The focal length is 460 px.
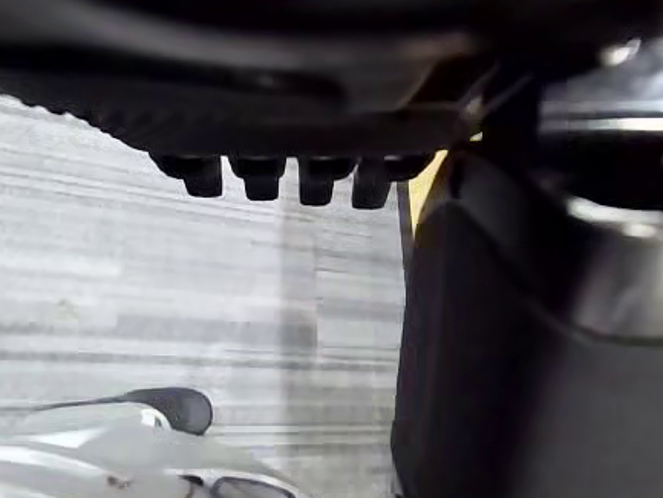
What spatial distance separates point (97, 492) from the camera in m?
0.117

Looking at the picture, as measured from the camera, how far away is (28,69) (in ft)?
0.172

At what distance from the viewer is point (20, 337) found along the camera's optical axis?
53.3 cm

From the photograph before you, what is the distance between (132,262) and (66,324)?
11.2 cm

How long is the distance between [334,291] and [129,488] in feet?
1.970

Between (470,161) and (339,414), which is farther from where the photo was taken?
(339,414)

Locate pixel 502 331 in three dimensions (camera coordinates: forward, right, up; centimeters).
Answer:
(7.1, 2.5, -1.2)

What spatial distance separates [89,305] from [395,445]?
567mm

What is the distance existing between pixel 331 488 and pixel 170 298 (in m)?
0.346

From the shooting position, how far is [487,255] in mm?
75

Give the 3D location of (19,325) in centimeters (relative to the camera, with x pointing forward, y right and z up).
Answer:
(53.5, -38.7, -9.5)

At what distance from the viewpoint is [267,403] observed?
2.076 feet

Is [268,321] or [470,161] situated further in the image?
[268,321]

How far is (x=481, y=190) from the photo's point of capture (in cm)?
7.7

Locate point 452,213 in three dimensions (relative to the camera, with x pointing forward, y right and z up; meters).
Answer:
(0.088, 0.022, 0.007)

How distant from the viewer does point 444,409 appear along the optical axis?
8.7 cm

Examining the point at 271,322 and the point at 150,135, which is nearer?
the point at 150,135

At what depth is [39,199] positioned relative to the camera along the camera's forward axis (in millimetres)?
581

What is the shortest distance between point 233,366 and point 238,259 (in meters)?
0.155

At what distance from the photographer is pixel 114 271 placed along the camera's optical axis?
59.5 cm

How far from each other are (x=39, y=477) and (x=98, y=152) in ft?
1.984
